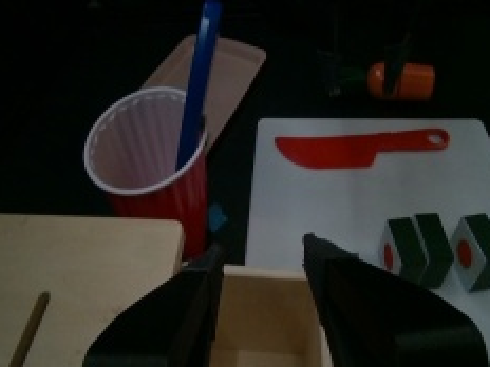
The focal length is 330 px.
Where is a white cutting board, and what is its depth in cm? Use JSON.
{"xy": [351, 207], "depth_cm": 32.3}
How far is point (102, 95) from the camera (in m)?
0.459
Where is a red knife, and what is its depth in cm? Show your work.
Location: (349, 150)
Opposite edges: (284, 154), (447, 145)
Size in pixels = sqrt((447 - 284)^2 + (154 - 145)^2) = 163 px
Physical size ≈ 17.6 cm
Depth = focal length * physical size / size in pixels = 330 * 17.6 / 163 = 35.6 cm
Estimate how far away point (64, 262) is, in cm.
18.7
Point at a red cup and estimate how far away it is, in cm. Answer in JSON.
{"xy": [132, 150], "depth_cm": 28.7}
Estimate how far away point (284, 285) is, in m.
0.196
